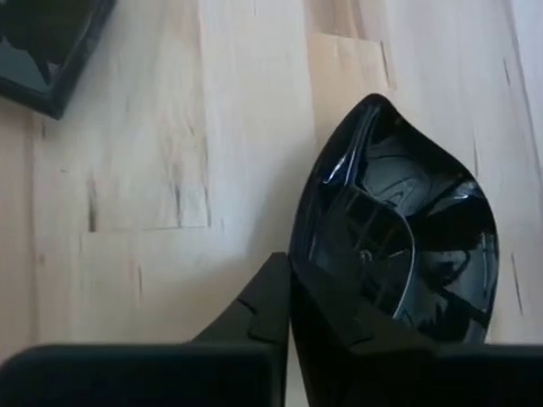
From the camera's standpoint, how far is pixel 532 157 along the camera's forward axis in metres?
0.194

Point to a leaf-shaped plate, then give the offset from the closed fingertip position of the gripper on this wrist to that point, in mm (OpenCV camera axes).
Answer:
(395, 242), offset (38, -5, 23)

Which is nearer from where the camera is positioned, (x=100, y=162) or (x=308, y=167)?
(x=100, y=162)

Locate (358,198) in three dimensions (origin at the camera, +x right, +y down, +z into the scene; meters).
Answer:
(0.030, -0.002, 0.131)

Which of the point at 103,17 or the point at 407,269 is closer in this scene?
the point at 103,17

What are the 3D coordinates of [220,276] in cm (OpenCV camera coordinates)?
(-1.8, 2.5, 12.4)

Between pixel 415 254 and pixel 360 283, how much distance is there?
0.083 ft

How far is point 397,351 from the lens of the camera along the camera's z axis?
0.043 m

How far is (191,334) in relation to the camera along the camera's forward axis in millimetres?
118

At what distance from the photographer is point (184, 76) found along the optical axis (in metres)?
0.129

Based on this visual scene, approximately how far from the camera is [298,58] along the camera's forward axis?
149 millimetres

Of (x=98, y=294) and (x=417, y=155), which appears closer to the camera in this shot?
(x=98, y=294)

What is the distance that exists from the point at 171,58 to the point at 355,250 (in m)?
0.093

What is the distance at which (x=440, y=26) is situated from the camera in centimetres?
18.3

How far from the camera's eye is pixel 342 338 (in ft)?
0.202

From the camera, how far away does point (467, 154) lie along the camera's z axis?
17.7 cm

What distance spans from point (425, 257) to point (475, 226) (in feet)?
0.084

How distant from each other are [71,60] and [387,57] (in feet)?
0.422
